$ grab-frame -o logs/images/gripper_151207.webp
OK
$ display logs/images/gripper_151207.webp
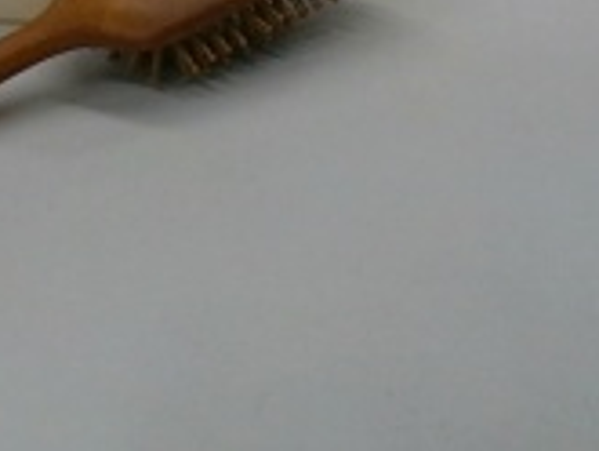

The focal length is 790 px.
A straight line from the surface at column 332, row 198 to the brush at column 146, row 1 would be 102mm long.
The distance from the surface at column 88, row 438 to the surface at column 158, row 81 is 163mm.
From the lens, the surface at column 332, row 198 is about 236mm away.
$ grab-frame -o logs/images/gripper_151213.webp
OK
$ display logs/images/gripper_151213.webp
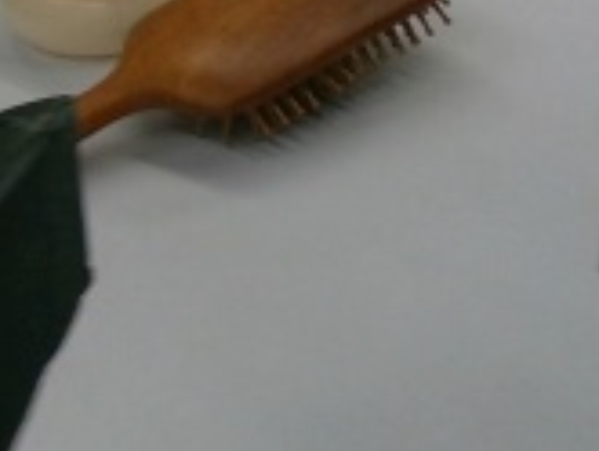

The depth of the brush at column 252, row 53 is 278mm.
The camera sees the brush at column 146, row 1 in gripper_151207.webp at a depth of 272mm.
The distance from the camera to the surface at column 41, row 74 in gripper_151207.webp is 312mm.
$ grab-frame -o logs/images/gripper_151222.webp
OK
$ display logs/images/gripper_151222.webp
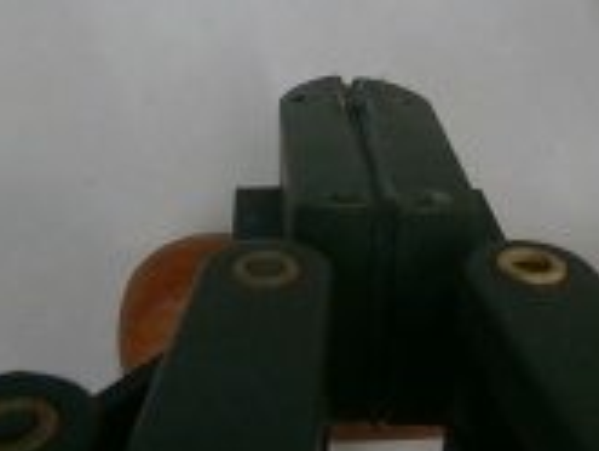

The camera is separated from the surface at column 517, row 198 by 142mm.
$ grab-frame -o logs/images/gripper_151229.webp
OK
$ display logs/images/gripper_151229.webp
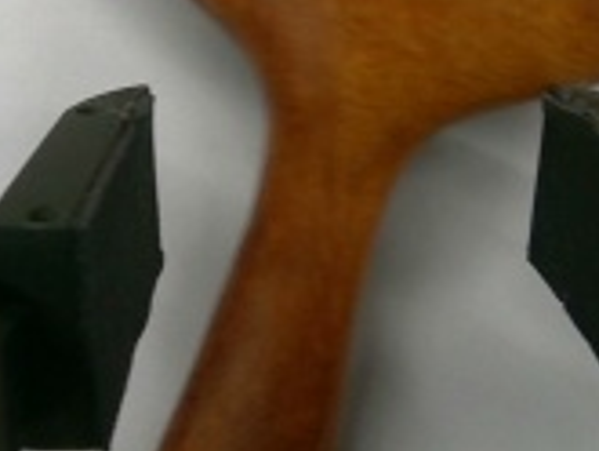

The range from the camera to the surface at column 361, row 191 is 95mm.
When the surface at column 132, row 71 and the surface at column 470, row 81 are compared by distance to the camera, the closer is the surface at column 470, row 81.
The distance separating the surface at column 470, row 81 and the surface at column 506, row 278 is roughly 50mm.
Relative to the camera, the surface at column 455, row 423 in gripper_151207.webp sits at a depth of 170mm.
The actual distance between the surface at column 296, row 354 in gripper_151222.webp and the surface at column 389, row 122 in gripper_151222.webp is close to 43mm.
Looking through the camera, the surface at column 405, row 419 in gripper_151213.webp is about 208mm away.
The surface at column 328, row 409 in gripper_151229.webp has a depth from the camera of 99mm.
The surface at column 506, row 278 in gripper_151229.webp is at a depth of 131mm.
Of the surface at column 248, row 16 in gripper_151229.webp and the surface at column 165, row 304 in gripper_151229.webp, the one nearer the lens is the surface at column 248, row 16 in gripper_151229.webp.
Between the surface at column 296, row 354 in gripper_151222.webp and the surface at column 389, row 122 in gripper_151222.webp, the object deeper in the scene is the surface at column 389, row 122 in gripper_151222.webp.
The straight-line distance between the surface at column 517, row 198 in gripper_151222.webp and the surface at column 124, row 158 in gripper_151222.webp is 70mm.
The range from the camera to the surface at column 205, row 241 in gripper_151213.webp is 263mm.
